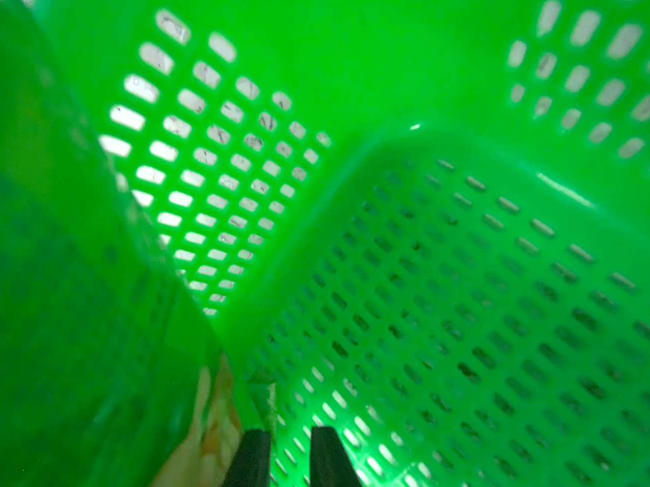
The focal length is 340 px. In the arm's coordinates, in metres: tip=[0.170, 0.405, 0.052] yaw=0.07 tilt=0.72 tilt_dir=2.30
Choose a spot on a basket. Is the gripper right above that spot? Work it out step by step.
Basket: pixel (437, 164)
Spot straight below the gripper: (332, 407)
Error right in the image ≈ 0.040 m
Error up in the image ≈ 0.082 m
Image right, in the arm's axes = (cos(yaw), sin(yaw)) = (cos(0.07), sin(0.07)) = (0.998, 0.070)
Image up, in the arm's axes = (-sin(yaw), cos(yaw)) = (-0.070, 0.998)
Move = error right · image right + error up · image up = 0.040 · (0.998, 0.070) + 0.082 · (-0.070, 0.998) = (0.034, 0.085) m
Target = tip + move = (0.170, 0.405) + (0.034, 0.085) = (0.204, 0.490) m
Distance to move = √(0.034² + 0.085²) = 0.092 m
Lined up (within 0.02 m)? 0.092 ≥ 0.02, so no
